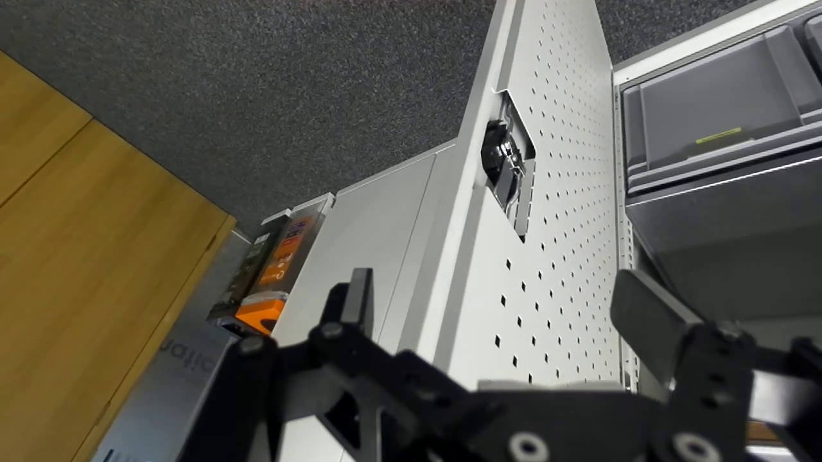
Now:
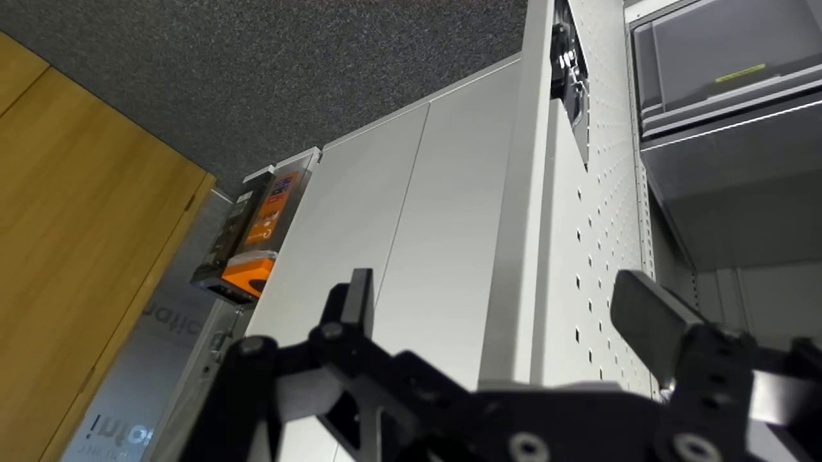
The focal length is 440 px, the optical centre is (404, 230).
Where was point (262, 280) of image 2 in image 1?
[273, 319]
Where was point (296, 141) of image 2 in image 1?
[311, 187]
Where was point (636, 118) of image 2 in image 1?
[622, 175]
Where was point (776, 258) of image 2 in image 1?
[773, 312]
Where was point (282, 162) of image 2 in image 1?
[298, 206]
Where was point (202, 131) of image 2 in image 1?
[225, 176]
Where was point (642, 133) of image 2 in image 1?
[628, 189]
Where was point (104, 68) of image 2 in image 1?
[140, 120]
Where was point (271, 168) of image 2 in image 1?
[288, 211]
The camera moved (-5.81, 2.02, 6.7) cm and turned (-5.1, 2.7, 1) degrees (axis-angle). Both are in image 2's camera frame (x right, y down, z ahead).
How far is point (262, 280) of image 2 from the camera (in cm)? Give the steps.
In image 1: (273, 319)
Lens distortion: small
Corrected for the turn = (273, 319) rotated by (5.1, -2.7, -1) degrees = (253, 282)
Disparity in x = 253 - 262 = -9 px, too small to triangulate
Depth ≈ 189.6 cm
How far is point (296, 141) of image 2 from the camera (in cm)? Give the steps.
In image 1: (311, 187)
Lens distortion: small
Corrected for the turn = (311, 187) rotated by (5.1, -2.7, -1) degrees = (287, 148)
Disparity in x = 287 - 296 = -9 px, too small to triangulate
Depth ≈ 214.4 cm
